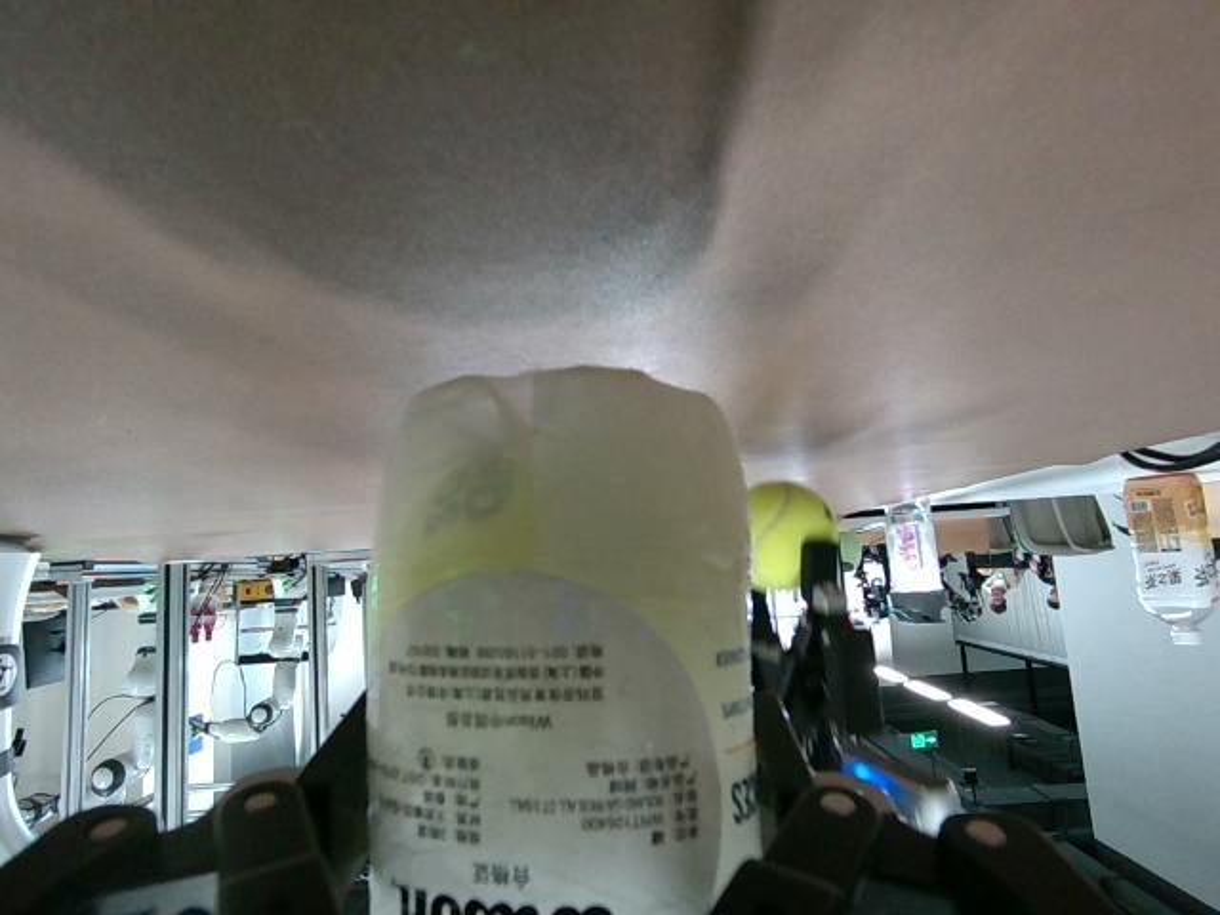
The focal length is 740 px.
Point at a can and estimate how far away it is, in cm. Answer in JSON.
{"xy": [561, 666], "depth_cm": 10.9}
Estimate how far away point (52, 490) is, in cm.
39.5
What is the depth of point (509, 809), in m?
0.105
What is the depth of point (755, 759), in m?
0.126
